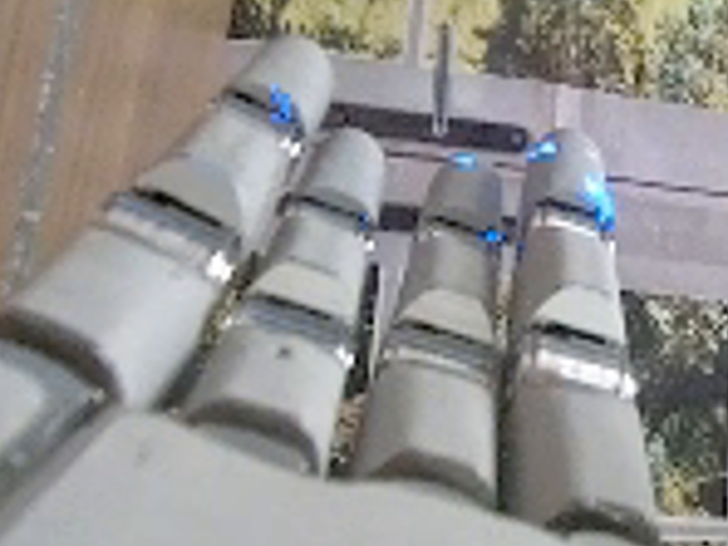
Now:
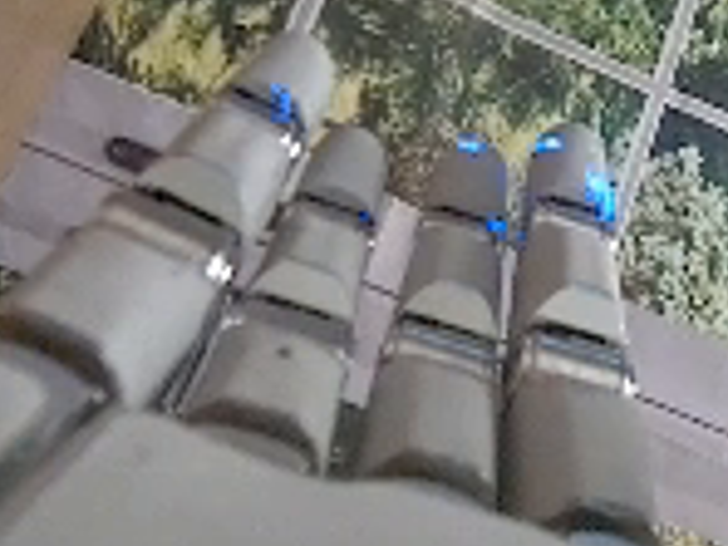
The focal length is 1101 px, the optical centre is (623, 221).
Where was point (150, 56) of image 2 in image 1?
[298, 14]
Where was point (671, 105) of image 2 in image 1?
out of view
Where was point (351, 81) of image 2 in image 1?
out of view
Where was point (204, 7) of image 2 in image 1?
out of view
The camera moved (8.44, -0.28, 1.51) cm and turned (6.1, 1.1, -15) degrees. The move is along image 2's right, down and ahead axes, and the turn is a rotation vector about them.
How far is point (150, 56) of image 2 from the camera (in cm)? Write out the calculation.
Match in image 1: (298, 14)
Lens distortion: small, but non-square pixels can throw off triangulation
Depth by eye ~ 56.2 cm
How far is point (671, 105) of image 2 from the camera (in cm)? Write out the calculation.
Match in image 1: out of view, so can't triangulate
Depth by eye ~ 64.1 cm
